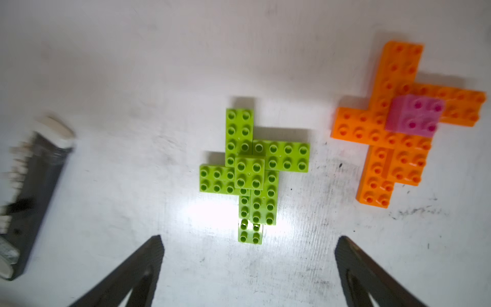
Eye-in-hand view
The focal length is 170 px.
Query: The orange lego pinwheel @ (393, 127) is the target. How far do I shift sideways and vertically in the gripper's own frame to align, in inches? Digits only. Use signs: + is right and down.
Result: 5.2, -1.3
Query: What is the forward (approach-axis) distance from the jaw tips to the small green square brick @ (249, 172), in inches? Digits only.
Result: 3.5
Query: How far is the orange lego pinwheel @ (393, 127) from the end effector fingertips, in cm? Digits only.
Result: 16.4
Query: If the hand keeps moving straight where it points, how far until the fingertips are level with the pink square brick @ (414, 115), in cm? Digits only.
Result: 8.8
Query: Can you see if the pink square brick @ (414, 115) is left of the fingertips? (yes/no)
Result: No
